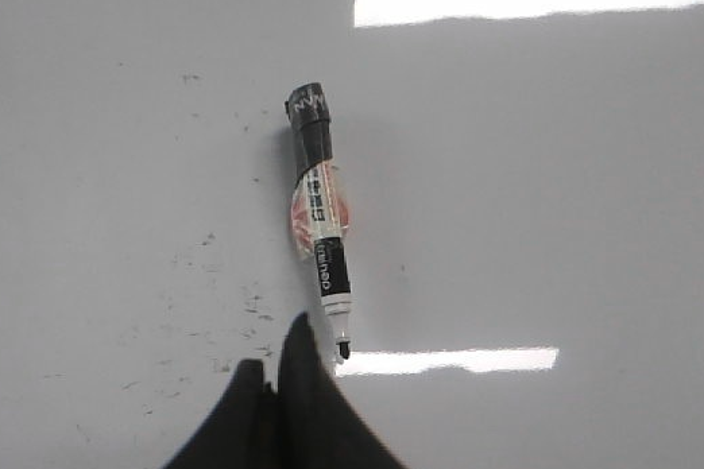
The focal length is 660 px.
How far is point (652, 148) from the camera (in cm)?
35.0
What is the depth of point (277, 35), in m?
0.369
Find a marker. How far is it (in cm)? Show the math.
Pixel: (318, 206)
Edges: (313, 83), (323, 310)
Apparent size = sqrt((323 - 313)^2 + (310 - 83)^2) = 227 px
Real size: about 11.3 cm
Distance = focal length * real size / apparent size = 660 * 11.3 / 227 = 32.9 cm
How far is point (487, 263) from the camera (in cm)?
34.0
